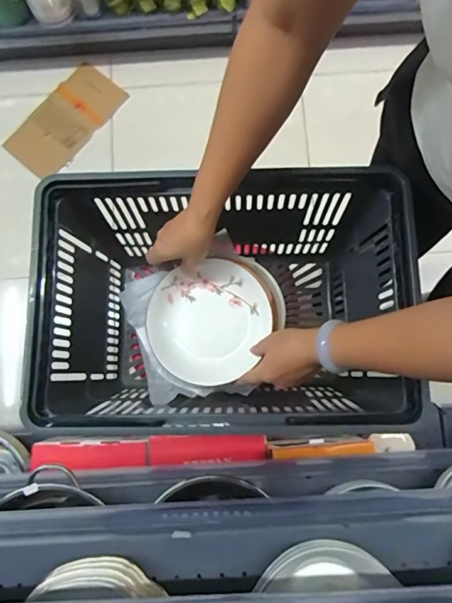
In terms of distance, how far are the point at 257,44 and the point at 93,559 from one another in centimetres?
54.6

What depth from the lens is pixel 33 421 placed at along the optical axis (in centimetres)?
49.6

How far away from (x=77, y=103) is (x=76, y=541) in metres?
1.193

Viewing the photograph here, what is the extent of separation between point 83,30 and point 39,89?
240 millimetres

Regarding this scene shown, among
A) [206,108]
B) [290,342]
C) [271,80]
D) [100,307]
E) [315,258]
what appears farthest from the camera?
[206,108]

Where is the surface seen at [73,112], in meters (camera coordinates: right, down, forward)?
(-0.451, -0.558, 1.271)

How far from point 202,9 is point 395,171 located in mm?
954

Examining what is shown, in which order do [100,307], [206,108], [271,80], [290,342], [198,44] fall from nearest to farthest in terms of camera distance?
1. [271,80]
2. [290,342]
3. [100,307]
4. [198,44]
5. [206,108]

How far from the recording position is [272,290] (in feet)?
2.010

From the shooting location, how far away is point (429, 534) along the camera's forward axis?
480 millimetres

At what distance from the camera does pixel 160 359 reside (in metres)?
0.583

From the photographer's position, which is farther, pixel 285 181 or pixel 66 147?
pixel 66 147

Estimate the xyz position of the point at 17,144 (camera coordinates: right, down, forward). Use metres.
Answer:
(-0.599, -0.452, 1.236)

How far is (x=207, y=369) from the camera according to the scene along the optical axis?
583mm

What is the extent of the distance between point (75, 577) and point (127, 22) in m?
1.308

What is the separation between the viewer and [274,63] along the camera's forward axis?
40.0 cm

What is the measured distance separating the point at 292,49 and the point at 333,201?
9.23 inches

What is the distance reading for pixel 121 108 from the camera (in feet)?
4.261

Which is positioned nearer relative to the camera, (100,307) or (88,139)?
(100,307)

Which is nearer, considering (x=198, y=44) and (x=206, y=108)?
(x=198, y=44)

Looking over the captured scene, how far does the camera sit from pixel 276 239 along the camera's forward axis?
0.705m

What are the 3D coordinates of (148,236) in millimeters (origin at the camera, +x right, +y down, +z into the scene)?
(-124, -104, 687)

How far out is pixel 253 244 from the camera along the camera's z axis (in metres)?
0.717
